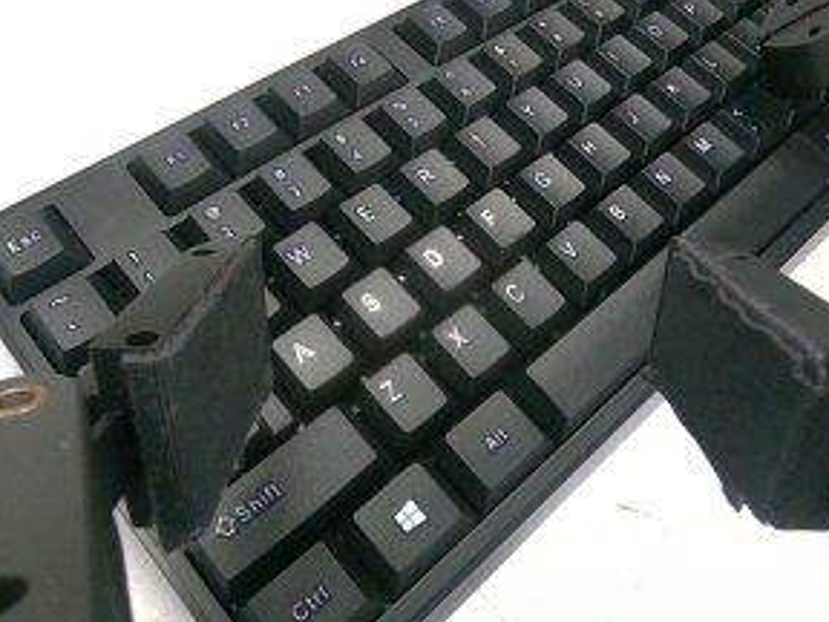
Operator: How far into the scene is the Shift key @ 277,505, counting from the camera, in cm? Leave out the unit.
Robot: 11.8
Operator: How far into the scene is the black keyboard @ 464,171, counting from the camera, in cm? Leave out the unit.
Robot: 16.2
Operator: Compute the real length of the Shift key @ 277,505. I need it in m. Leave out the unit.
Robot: 0.038
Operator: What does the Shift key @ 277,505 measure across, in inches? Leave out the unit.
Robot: 0.7
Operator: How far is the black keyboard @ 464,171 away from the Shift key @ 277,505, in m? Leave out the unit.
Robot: 0.095
